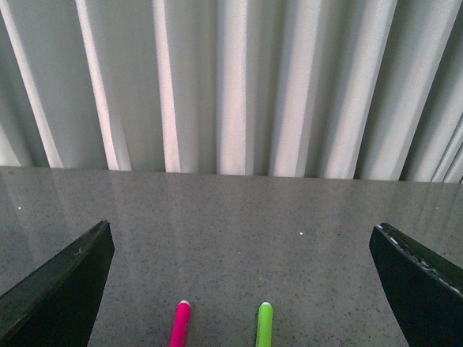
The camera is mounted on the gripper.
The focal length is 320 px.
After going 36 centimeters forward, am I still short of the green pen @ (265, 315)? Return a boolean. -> false
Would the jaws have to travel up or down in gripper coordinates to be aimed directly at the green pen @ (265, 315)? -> down
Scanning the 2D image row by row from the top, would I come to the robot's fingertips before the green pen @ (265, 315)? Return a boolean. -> true
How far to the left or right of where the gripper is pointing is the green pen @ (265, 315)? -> right 6 centimeters
